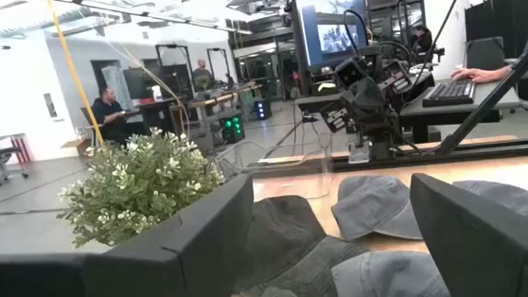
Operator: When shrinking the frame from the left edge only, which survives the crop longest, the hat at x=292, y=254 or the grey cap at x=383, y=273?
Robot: the grey cap
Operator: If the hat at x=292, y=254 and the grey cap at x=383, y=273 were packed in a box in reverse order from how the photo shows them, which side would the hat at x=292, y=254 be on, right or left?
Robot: right
